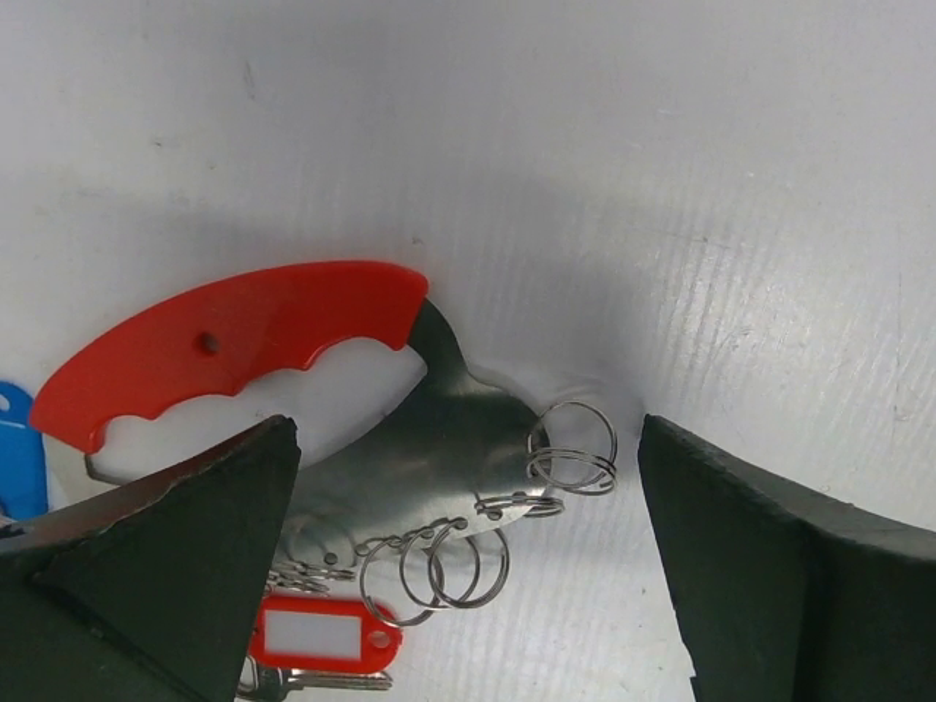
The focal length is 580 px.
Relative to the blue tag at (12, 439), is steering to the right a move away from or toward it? away from
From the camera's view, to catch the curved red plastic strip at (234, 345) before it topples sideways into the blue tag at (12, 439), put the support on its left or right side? left
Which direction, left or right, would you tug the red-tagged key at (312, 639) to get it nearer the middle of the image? right
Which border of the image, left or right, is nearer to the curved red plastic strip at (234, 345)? left
